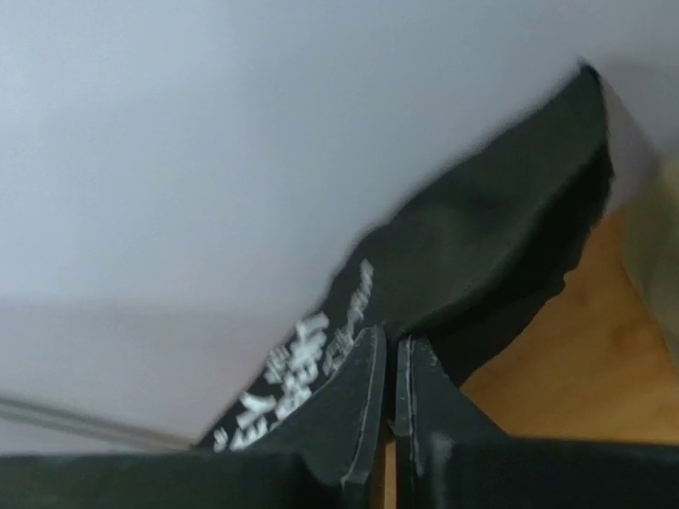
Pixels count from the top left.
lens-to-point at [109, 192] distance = 62.6 cm
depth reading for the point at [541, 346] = 67.0 cm
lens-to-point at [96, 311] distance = 78.0 cm
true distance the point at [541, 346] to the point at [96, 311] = 55.3 cm
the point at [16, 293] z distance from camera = 74.9 cm
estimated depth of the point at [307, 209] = 65.1 cm
